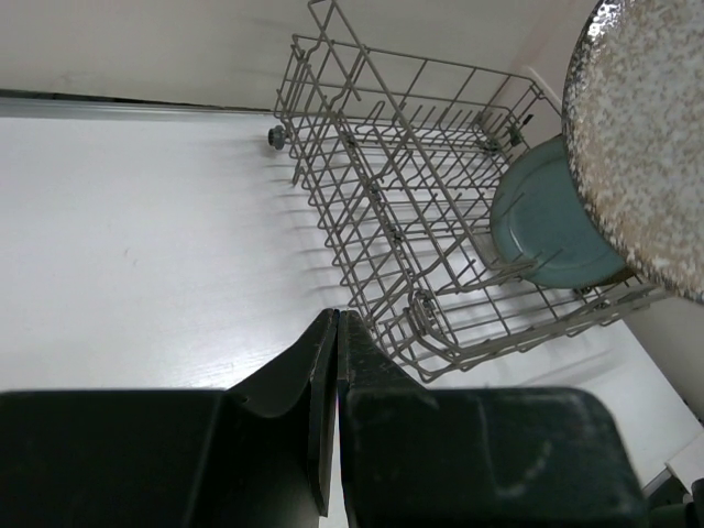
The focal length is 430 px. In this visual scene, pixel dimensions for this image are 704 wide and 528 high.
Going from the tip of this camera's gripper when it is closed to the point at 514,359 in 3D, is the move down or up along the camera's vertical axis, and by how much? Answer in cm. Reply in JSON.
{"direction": "down", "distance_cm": 11.0}

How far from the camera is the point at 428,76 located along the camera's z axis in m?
0.827

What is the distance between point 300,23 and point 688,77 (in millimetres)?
530

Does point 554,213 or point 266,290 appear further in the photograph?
point 554,213

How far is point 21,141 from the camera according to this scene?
19.76 inches

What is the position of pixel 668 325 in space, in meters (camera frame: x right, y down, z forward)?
(0.547, 0.096, 0.744)

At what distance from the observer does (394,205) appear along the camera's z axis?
68.0cm

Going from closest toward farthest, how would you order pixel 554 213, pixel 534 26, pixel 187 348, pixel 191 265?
pixel 187 348, pixel 191 265, pixel 554 213, pixel 534 26

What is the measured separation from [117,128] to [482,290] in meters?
0.564

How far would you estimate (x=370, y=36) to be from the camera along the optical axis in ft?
2.286

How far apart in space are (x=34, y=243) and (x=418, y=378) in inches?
17.65

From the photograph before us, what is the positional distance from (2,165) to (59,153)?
0.058m

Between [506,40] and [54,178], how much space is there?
807 mm

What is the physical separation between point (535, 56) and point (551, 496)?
3.364 feet

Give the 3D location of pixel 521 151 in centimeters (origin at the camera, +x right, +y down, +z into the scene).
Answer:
(32.5, -23.2, 83.5)

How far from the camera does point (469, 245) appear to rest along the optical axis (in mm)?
708

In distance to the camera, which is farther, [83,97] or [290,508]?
[83,97]

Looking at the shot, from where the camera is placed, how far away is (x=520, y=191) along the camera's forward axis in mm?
666

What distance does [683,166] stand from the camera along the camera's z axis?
25.3 centimetres

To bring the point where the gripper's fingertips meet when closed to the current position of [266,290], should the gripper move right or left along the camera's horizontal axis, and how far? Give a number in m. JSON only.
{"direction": "left", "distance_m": 0.100}

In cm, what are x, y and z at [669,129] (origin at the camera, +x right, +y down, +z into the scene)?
(18.5, -8.3, 25.1)

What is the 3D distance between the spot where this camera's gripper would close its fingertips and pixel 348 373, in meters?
0.061

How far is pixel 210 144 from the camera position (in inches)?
24.28

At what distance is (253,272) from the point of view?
1.715 feet

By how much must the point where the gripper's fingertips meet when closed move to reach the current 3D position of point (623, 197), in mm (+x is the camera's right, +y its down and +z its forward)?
(177, -63, 122)

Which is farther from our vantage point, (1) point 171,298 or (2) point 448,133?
(2) point 448,133

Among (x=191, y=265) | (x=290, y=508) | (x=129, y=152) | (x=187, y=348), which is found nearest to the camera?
(x=290, y=508)
